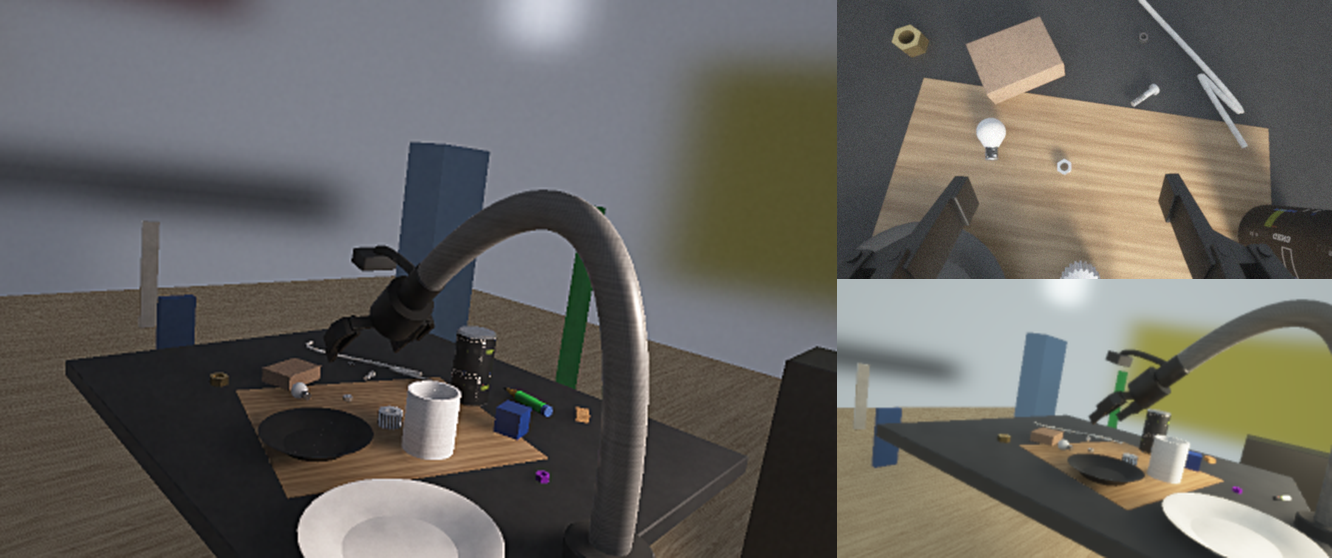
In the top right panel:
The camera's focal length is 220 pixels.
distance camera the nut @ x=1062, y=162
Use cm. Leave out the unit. 21.2
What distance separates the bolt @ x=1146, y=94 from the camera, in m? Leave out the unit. 0.229
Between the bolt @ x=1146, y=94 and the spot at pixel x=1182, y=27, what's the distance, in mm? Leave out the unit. 102
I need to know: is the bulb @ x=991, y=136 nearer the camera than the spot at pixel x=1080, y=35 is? Yes
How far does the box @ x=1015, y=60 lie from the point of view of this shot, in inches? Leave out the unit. 8.4
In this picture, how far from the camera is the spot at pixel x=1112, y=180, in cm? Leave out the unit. 21.6
